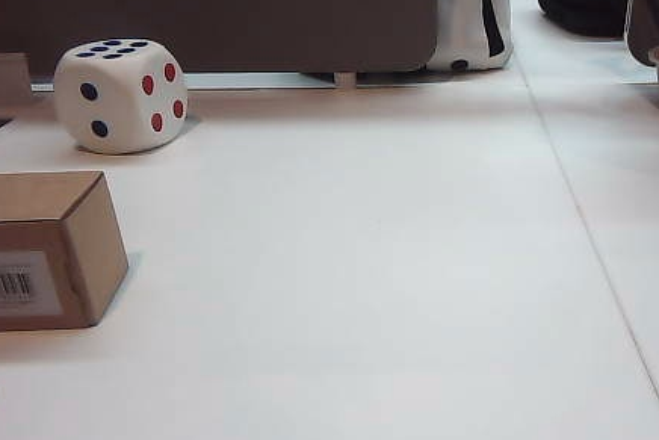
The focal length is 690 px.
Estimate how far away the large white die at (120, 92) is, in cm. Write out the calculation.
Actual span ~ 10.2 cm
Opposite edges: (120, 40), (120, 153)
Span in the image = 153 - 40 = 113 px
Depth = focal length * actual span / span in the image = 690 * 10.2 / 113 = 62.3 cm
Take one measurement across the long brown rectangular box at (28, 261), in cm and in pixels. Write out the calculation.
Actual span ~ 8.8 cm
Opposite edges: (26, 174), (31, 328)
Span in the image = sqrt((31 - 26)**2 + (328 - 174)**2) = 154 px
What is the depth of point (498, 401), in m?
0.33
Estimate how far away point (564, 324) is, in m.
0.38
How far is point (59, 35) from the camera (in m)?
0.71
